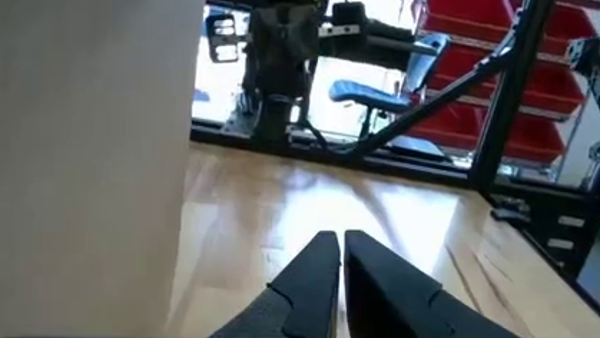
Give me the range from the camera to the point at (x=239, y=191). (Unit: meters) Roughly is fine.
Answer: Around 0.56 meters.
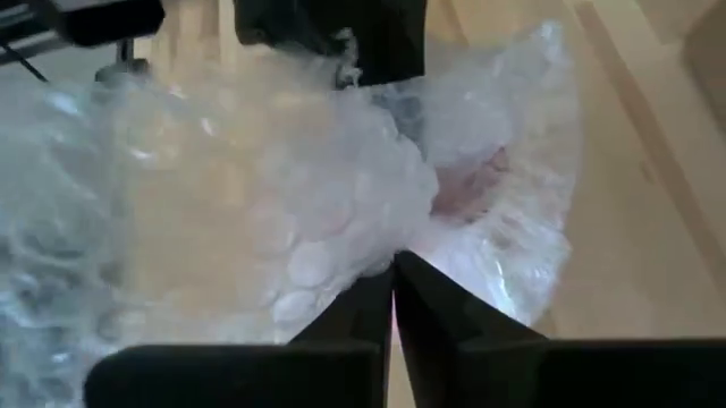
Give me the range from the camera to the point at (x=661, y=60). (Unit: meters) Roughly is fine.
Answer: Around 0.27 meters.
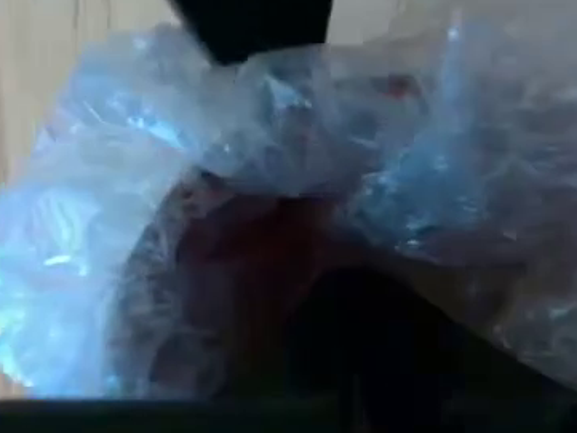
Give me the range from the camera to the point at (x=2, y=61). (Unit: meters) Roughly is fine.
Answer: Around 0.18 meters.
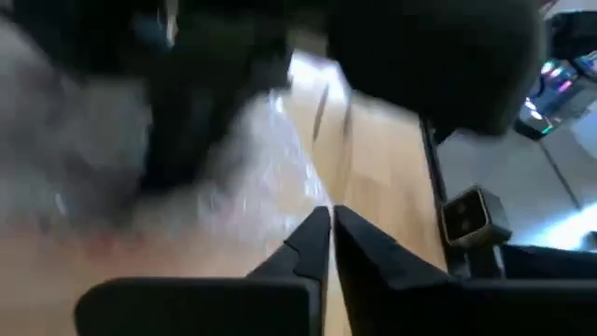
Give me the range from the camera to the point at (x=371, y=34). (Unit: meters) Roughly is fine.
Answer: Around 0.06 meters.
